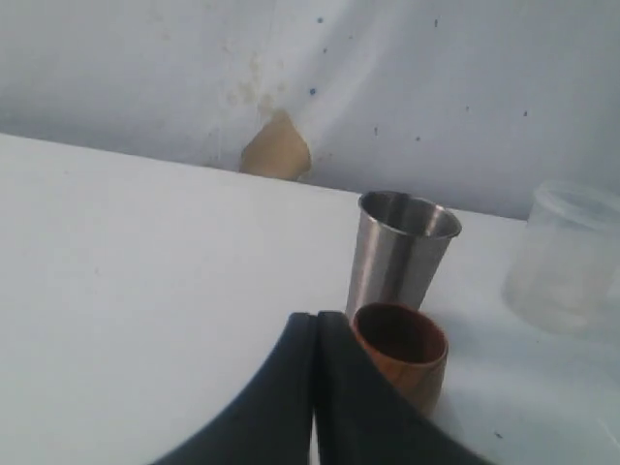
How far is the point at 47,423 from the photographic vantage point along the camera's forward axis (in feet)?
0.990

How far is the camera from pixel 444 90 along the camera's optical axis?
0.738 metres

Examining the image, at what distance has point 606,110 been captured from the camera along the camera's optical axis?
2.477 feet

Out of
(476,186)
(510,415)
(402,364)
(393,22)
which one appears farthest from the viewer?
(476,186)

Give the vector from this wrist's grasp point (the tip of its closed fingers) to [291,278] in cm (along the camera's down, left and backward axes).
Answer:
(3.9, 2.0, -38.5)

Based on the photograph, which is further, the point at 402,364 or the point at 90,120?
the point at 90,120

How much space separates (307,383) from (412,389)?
9.92 inches

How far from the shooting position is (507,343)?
18.55 inches

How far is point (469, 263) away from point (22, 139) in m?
0.653

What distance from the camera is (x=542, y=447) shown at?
14.13 inches

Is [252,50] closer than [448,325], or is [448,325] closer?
[448,325]

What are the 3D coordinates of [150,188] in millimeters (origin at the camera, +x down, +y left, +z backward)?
(-31, 211, -638)

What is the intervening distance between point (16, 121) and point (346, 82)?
0.518m

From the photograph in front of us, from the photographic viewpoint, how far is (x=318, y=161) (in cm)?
78.5

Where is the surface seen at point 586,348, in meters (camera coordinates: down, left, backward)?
(0.137, -0.279, -0.483)

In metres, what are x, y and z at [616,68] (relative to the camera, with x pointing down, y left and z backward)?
(-0.216, -0.465, -0.727)

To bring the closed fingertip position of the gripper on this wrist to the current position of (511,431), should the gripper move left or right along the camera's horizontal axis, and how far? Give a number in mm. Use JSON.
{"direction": "right", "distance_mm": 154}

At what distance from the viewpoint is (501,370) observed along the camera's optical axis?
1.415 ft

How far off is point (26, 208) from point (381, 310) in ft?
1.342

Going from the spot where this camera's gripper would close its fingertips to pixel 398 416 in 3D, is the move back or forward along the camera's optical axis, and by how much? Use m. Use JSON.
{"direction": "back", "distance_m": 0.047}

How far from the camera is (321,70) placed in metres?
0.722

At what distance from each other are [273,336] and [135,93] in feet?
1.616

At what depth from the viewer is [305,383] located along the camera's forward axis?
0.273ft

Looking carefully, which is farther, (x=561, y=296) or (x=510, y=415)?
(x=561, y=296)

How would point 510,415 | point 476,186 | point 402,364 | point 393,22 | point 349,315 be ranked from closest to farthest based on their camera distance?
point 402,364 → point 510,415 → point 349,315 → point 393,22 → point 476,186

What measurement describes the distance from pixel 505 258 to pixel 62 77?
694 mm

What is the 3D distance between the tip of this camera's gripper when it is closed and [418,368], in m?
0.209
